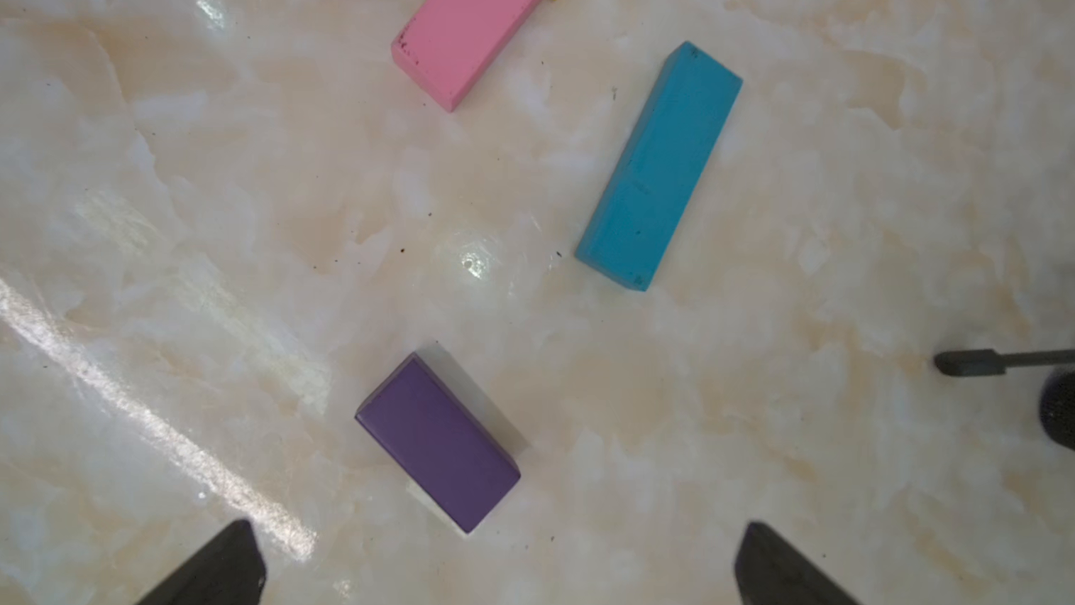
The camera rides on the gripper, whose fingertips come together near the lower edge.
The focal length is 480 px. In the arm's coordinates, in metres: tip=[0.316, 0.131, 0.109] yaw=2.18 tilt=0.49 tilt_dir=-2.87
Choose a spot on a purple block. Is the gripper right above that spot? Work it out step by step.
Purple block: pixel (436, 440)
Going straight down, the gripper lands at: (467, 433)
Gap right in the picture ≈ -0.011 m
Gap up in the picture ≈ -0.002 m
Picture right, in the arm's axes = (cos(yaw), sin(yaw)) = (cos(2.18), sin(2.18)) = (-0.572, 0.820)
Picture up, in the arm's axes = (-sin(yaw), cos(yaw)) = (-0.820, -0.572)
Move = gap right × picture right + gap up × picture up = -0.011 × (-0.572, 0.820) + (-0.002) × (-0.820, -0.572) = (0.008, -0.008) m
New position = tip + move = (0.316, 0.131) + (0.008, -0.008) = (0.324, 0.123) m
Distance to move = √(0.008² + (-0.008)²) = 0.011 m
Lined up (within 0.02 m)? 0.011 < 0.02, so yes
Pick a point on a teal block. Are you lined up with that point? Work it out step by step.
Teal block: pixel (659, 165)
Going straight down, the gripper lands at: (467, 433)
Gap right in the picture ≈ 0.076 m
Gap up in the picture ≈ 0.098 m
Picture right, in the arm's axes = (cos(yaw), sin(yaw)) = (cos(2.18), sin(2.18)) = (-0.572, 0.820)
Picture up, in the arm's axes = (-sin(yaw), cos(yaw)) = (-0.820, -0.572)
Move = gap right × picture right + gap up × picture up = 0.076 × (-0.572, 0.820) + 0.098 × (-0.820, -0.572) = (-0.124, 0.006) m
New position = tip + move = (0.316, 0.131) + (-0.124, 0.006) = (0.192, 0.137) m
Distance to move = √((-0.124)² + 0.006²) = 0.124 m
Lined up (within 0.02 m)? 0.124 ≥ 0.02, so no
